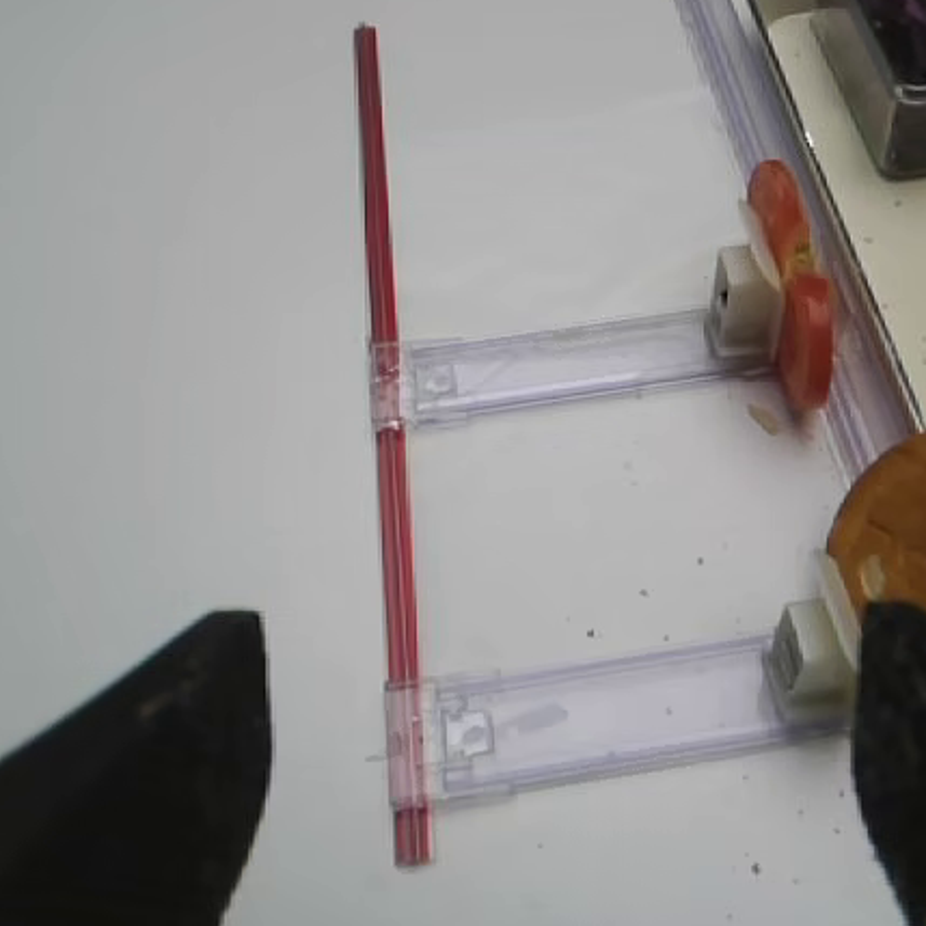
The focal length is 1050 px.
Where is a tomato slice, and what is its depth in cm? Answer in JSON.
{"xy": [808, 318], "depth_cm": 34.7}
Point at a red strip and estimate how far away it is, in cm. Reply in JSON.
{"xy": [391, 454], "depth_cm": 39.2}
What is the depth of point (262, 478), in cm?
38.9
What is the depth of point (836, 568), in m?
0.308
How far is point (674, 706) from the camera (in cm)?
33.4
